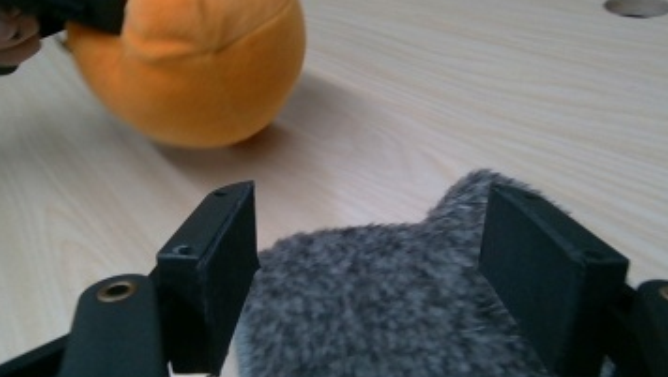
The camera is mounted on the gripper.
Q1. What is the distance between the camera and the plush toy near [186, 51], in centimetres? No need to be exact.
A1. It's roughly 19 centimetres from the lens.

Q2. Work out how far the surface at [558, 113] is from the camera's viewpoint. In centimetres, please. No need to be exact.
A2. 26 centimetres.

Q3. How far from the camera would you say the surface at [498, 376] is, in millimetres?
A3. I'd say 130 millimetres.

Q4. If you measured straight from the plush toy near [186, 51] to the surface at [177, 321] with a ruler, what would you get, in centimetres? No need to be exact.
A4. ~16 centimetres

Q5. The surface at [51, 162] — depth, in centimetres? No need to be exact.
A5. It's about 31 centimetres away.

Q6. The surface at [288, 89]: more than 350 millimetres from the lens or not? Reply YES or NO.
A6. NO

